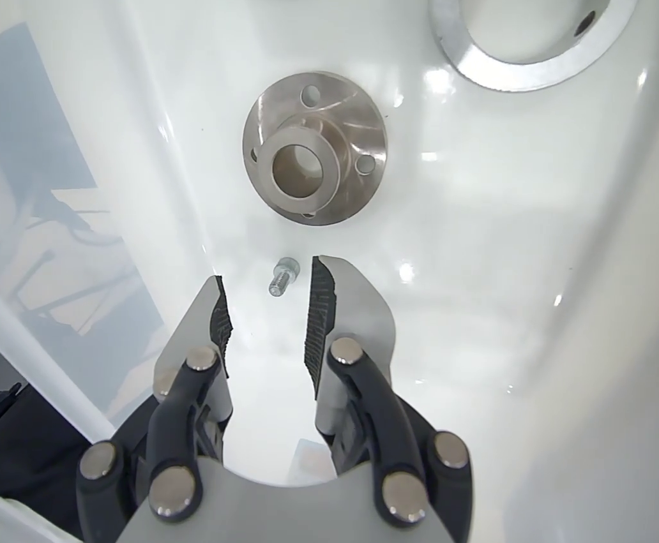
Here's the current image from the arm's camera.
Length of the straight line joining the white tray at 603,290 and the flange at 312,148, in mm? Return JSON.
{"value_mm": 131}
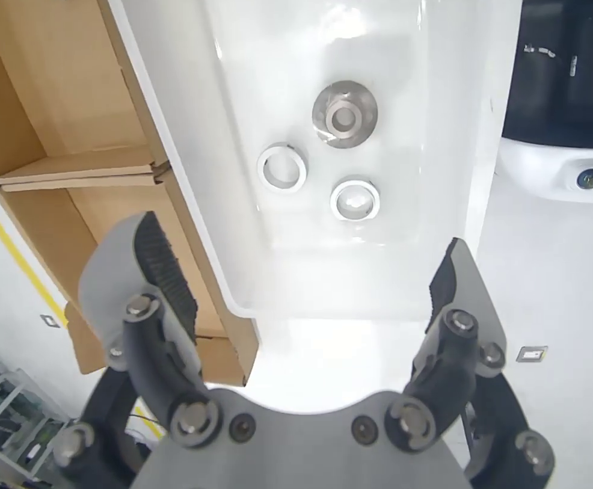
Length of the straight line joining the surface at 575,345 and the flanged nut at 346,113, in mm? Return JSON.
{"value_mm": 1663}
